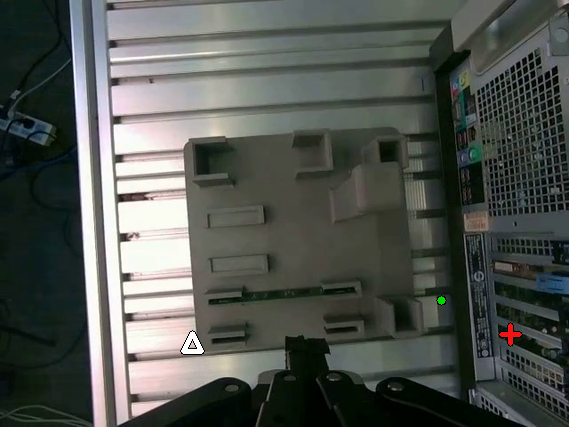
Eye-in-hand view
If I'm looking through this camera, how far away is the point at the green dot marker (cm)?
Roughly 35.3 centimeters

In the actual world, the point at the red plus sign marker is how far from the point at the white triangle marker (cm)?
Roughly 29.3 centimeters

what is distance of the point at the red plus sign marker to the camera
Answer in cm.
Roughly 30.6 centimeters

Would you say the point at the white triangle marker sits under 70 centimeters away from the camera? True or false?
True

